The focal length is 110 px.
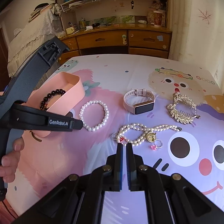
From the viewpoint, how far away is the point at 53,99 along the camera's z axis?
28.9 centimetres

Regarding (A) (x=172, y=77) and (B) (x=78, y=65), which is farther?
(B) (x=78, y=65)

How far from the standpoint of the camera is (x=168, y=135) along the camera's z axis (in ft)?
0.570

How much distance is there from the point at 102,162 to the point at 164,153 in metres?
0.106

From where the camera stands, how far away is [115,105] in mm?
237

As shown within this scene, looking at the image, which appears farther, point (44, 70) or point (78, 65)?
point (78, 65)

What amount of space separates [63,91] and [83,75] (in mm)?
96

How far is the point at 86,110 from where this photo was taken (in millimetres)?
241

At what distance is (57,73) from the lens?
0.408 m

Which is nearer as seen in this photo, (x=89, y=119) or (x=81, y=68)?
(x=89, y=119)

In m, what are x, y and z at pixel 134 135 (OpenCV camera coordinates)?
(0.039, 0.041, 0.186)

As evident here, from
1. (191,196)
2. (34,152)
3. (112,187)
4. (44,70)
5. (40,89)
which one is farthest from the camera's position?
(40,89)

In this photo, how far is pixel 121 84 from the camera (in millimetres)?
280

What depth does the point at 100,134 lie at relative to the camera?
0.649ft

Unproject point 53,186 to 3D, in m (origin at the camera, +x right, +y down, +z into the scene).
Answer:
(-0.113, 0.133, 0.143)

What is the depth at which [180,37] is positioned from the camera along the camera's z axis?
1.293 ft

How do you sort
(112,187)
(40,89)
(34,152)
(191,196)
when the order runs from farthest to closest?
(40,89) > (34,152) > (112,187) > (191,196)

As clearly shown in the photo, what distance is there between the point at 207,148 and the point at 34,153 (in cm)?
37.2

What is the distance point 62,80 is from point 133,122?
0.863 ft

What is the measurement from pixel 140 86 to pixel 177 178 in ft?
0.794

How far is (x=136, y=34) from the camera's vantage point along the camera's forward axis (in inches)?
26.60

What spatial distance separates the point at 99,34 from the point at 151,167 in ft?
3.293

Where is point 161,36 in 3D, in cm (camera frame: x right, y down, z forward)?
(35.5, -59.2, 61.5)
